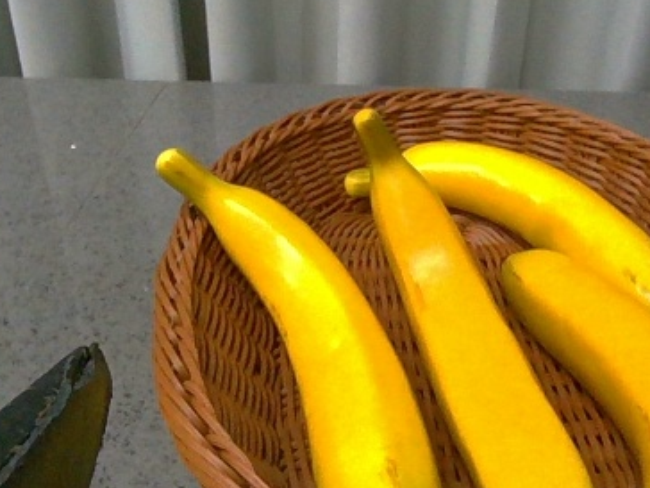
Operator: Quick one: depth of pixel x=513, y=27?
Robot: approx. 0.619 m
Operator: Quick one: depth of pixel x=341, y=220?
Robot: approx. 0.400 m
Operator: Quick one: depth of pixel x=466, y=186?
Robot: approx. 0.390 m
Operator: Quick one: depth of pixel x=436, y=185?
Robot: approx. 0.397 m
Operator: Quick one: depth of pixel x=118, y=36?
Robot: approx. 0.656 m
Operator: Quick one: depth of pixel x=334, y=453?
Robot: approx. 0.232 m
